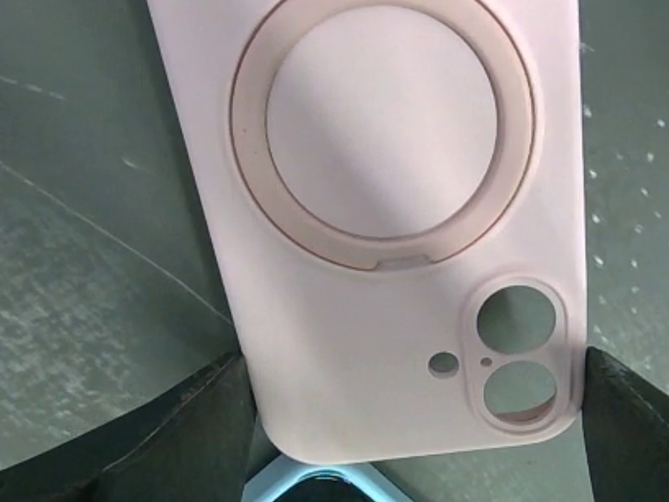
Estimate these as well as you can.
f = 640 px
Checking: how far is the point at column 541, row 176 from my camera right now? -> The point at column 541, row 176 sits about 120 mm away.
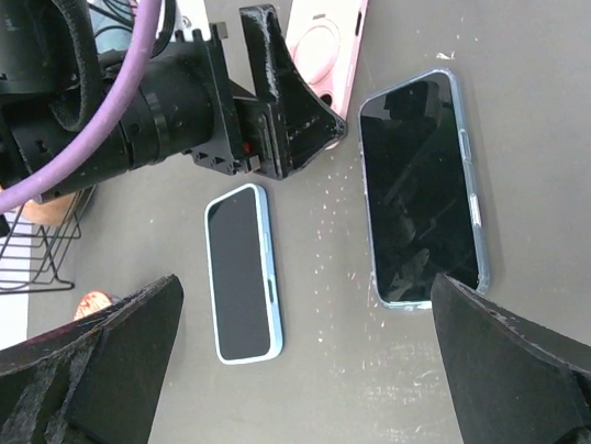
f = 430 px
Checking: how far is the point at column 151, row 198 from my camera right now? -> The point at column 151, row 198 sits about 521 mm away.
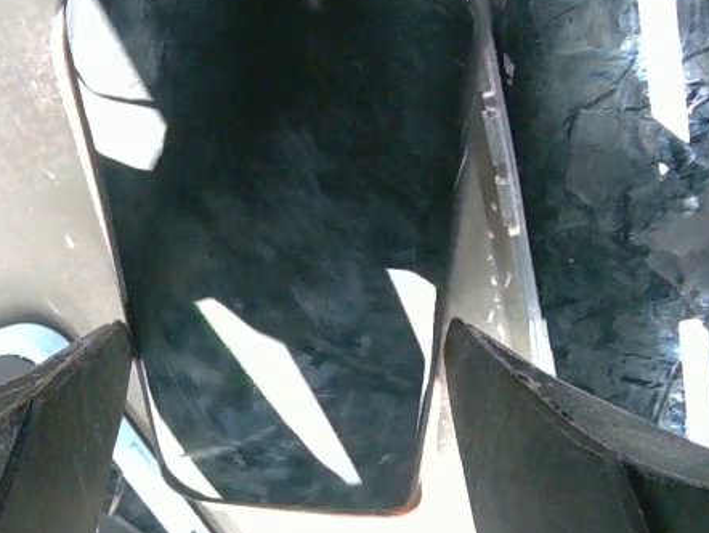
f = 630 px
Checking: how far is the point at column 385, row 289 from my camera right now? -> The point at column 385, row 289 sits about 133 mm away.
